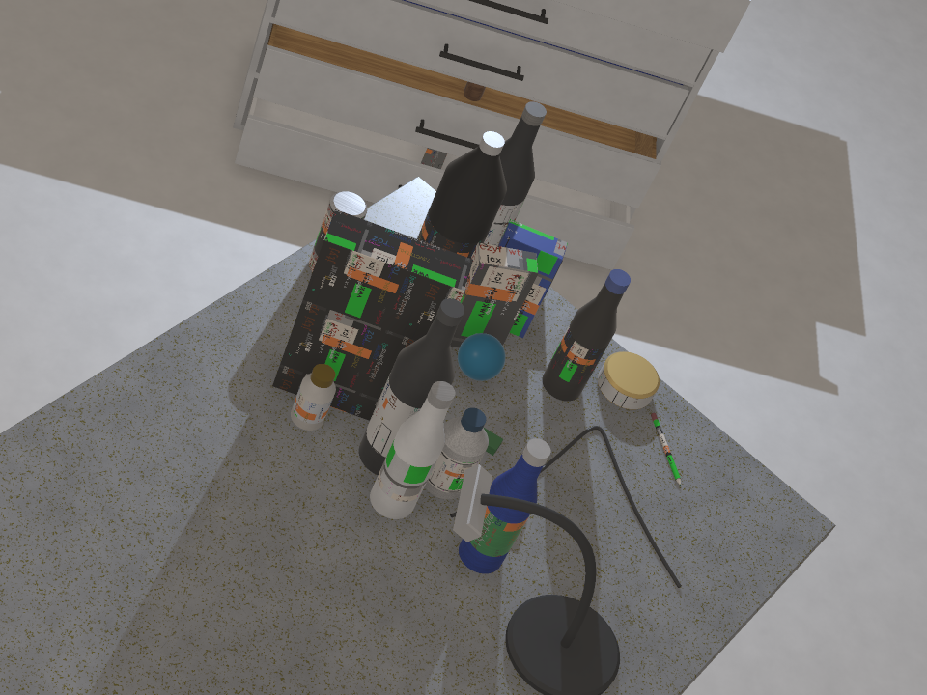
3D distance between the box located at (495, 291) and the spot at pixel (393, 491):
0.34 m
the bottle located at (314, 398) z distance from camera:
2.27 m
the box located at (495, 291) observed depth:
2.41 m
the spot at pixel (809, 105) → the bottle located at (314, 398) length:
2.30 m
